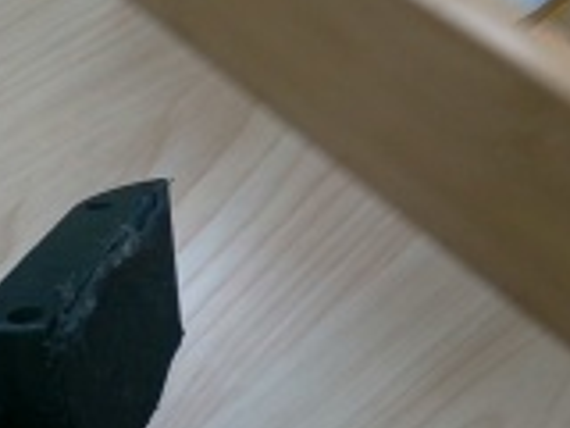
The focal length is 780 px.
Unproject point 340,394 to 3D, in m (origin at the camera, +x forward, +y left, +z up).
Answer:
(0.184, -0.014, -0.043)

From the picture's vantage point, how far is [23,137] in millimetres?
236

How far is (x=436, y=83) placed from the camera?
0.547 ft

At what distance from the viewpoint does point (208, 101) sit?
0.24 metres

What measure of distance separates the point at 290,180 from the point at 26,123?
0.08 meters

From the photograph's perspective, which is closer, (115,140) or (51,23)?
(115,140)

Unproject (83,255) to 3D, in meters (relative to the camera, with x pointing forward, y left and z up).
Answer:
(0.081, 0.020, -0.004)

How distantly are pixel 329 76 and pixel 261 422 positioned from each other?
0.09 meters

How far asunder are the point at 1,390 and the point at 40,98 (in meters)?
0.19

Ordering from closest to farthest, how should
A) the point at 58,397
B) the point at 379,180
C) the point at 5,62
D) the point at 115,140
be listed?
the point at 58,397
the point at 379,180
the point at 115,140
the point at 5,62

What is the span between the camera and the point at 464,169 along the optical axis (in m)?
0.18

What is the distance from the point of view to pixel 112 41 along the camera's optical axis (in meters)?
0.26

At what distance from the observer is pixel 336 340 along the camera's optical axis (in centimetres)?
19.2

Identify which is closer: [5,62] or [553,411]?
[553,411]

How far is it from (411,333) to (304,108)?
7.0 cm

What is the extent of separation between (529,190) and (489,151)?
0.01m

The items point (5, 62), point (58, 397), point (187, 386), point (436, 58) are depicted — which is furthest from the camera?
point (5, 62)

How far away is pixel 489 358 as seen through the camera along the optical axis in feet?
0.61

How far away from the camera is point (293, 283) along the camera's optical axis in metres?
0.20

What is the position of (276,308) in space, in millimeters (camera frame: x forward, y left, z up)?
(199, 2, -24)

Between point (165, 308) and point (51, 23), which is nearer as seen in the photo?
point (165, 308)

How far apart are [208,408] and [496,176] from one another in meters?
0.09

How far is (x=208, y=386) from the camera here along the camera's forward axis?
18.8cm
